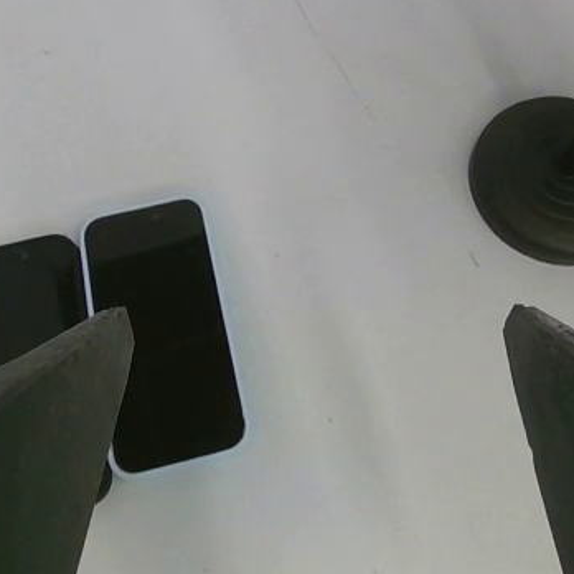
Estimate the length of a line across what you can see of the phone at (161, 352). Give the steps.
Physical size ≈ 14.5 cm
Edges: (136, 209), (181, 461)
Apparent size = sqrt((181 - 136)^2 + (461 - 209)^2) = 256 px
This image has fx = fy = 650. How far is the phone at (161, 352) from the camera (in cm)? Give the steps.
Depth = focal length * physical size / apparent size = 650 * 14.5 / 256 = 36.8 cm
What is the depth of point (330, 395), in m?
0.36
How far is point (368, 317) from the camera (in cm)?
37.2
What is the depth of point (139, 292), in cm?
36.3
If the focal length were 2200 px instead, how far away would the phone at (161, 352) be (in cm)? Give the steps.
Depth = focal length * physical size / apparent size = 2200 * 14.5 / 256 = 124.6 cm
